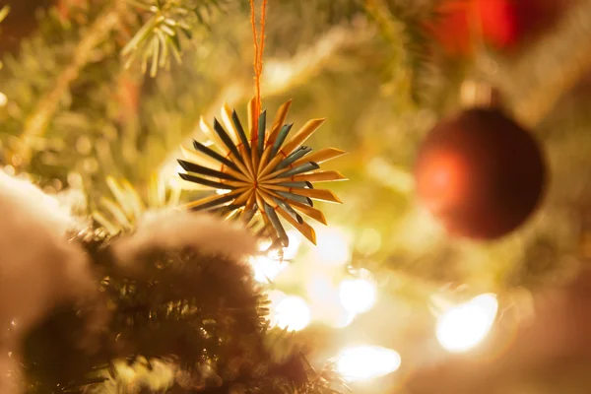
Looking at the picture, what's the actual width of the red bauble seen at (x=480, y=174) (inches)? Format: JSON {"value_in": 2}
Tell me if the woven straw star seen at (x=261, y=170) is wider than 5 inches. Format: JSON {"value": false}
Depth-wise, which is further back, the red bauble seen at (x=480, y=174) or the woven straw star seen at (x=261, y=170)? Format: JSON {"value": "red bauble"}
